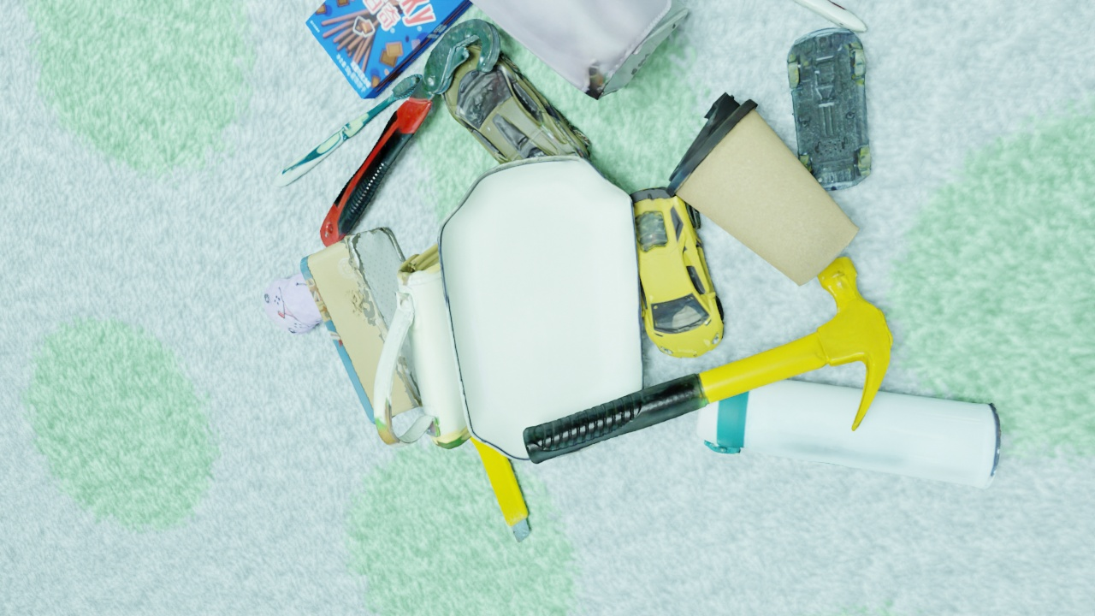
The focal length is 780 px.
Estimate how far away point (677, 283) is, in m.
0.641
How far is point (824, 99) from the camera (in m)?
0.575
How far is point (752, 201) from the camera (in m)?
0.547
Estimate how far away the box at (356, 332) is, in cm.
72.8
